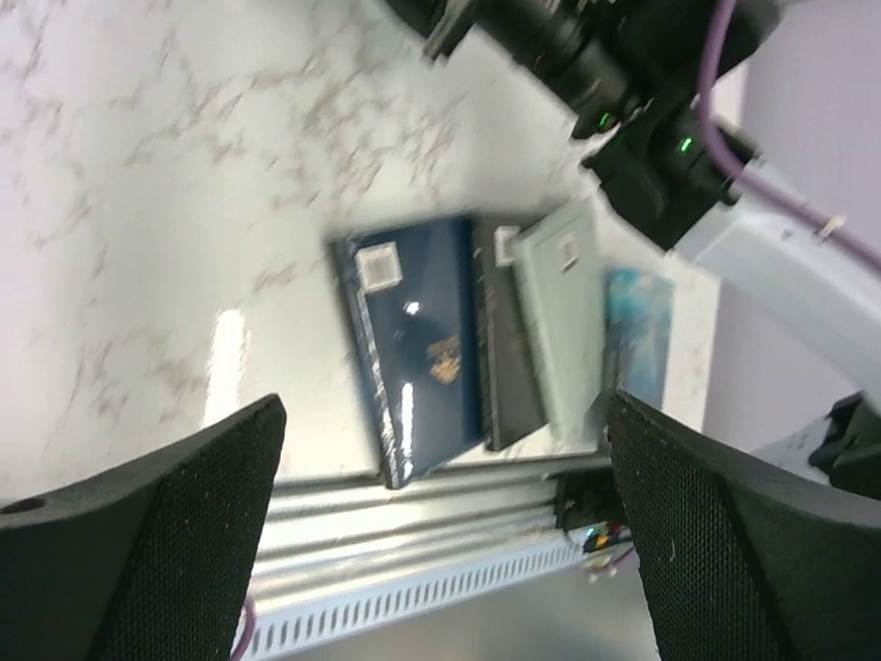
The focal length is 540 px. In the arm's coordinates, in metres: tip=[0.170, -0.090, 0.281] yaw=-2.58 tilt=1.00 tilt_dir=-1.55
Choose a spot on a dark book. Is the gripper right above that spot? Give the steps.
Dark book: pixel (405, 276)
Where the gripper would land: (190, 338)
Offset right in the image ≈ 0.161 m
Offset up in the image ≈ 0.044 m
Image right, in the arm's axes = (cos(yaw), sin(yaw)) = (cos(-2.58), sin(-2.58)) = (-0.846, -0.533)
Image up, in the arm's axes = (-sin(yaw), cos(yaw)) = (0.533, -0.846)
Move = offset right × image right + offset up × image up = 0.161 × (-0.846, -0.533) + 0.044 × (0.533, -0.846) = (-0.113, -0.123) m
Goal = tip + move = (0.170, -0.090) + (-0.113, -0.123) = (0.057, -0.213) m
Distance to move = √((-0.113)² + (-0.123)²) = 0.167 m
Lined up (within 0.02 m)? 0.167 ≥ 0.02, so no
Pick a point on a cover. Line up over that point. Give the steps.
Cover: pixel (558, 267)
Where the gripper would land: (190, 338)
Offset right in the image ≈ 0.322 m
Offset up in the image ≈ 0.054 m
Image right, in the arm's axes = (cos(yaw), sin(yaw)) = (cos(-2.58), sin(-2.58)) = (-0.846, -0.533)
Image up, in the arm's axes = (-sin(yaw), cos(yaw)) = (0.533, -0.846)
Move = offset right × image right + offset up × image up = 0.322 × (-0.846, -0.533) + 0.054 × (0.533, -0.846) = (-0.244, -0.217) m
Goal = tip + move = (0.170, -0.090) + (-0.244, -0.217) = (-0.074, -0.307) m
Distance to move = √((-0.244)² + (-0.217)²) = 0.327 m
Lined up to begin with (within 0.02 m)? 0.327 ≥ 0.02, so no
